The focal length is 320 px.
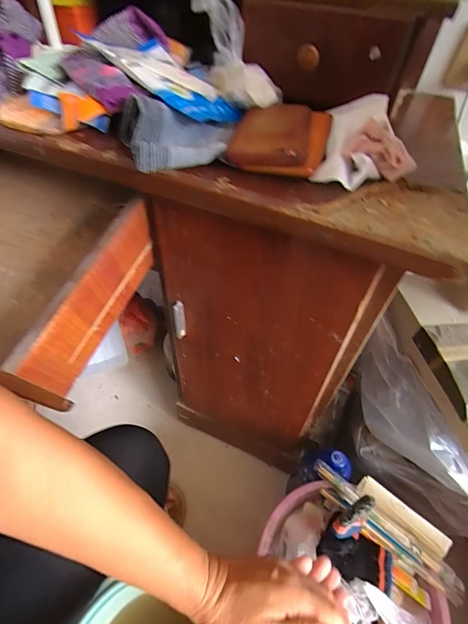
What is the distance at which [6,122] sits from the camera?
337 mm

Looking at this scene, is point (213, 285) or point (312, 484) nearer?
point (213, 285)

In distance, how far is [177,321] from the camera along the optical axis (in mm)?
513

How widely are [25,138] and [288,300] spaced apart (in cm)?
34.5

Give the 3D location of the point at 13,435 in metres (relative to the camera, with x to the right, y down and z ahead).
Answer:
(-0.132, 0.074, 0.194)

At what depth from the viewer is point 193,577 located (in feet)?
0.812

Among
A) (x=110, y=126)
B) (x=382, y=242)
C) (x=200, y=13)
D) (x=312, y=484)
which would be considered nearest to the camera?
(x=382, y=242)

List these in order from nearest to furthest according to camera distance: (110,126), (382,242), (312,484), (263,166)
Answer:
(382,242) < (263,166) < (110,126) < (312,484)

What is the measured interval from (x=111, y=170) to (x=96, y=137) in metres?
0.047

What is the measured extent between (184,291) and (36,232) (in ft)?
0.821

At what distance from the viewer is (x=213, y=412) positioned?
73.6 centimetres

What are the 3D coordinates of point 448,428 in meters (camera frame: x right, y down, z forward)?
(0.273, 0.148, 0.415)

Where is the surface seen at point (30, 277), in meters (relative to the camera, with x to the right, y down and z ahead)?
(-0.290, -0.049, 0.457)

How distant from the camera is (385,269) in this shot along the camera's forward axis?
31.4cm

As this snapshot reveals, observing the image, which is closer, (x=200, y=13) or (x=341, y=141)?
(x=341, y=141)

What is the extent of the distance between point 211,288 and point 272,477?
1.772 ft

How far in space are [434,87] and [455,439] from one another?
56.8 centimetres

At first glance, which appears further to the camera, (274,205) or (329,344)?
(329,344)

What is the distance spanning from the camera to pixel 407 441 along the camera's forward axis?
45.3cm

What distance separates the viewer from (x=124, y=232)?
0.380 m

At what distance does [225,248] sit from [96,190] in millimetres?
257

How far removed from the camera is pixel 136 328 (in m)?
0.917

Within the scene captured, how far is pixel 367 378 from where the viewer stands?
52.1cm
